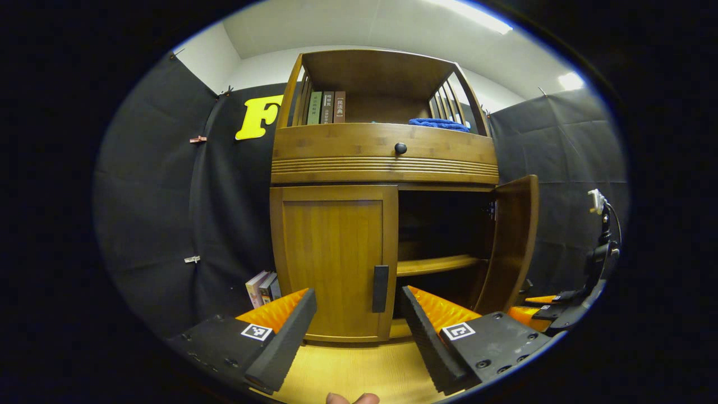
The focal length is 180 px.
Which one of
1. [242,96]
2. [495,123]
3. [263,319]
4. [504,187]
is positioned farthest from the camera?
[495,123]

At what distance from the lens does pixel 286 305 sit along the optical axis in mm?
107

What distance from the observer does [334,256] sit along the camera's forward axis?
1.242 ft

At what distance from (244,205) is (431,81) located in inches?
43.61

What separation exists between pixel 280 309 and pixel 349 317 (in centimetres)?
38.0

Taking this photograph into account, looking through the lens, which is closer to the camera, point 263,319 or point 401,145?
point 263,319

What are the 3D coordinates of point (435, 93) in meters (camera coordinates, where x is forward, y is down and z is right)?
(0.654, -0.611, 0.381)

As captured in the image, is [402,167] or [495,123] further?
[495,123]

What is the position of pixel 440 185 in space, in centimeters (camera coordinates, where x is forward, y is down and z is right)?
(38.0, -5.0, 19.0)

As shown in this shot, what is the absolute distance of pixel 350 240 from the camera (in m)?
0.378

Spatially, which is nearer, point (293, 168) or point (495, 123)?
point (293, 168)

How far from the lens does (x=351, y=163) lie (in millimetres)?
371

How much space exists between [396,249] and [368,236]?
0.233 feet

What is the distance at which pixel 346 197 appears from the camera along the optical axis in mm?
373

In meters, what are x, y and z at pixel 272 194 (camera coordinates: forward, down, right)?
(0.367, -0.024, -0.187)

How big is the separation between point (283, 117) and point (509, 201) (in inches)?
24.02

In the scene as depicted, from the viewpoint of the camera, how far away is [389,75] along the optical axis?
1.841ft

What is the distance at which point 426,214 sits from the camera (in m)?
0.735

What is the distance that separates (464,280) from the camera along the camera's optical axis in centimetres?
48.3

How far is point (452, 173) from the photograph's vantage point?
368 millimetres

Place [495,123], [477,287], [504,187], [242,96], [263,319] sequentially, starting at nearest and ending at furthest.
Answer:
[263,319] → [504,187] → [477,287] → [242,96] → [495,123]

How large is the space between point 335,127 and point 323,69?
1.470ft

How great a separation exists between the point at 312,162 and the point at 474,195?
0.478 meters
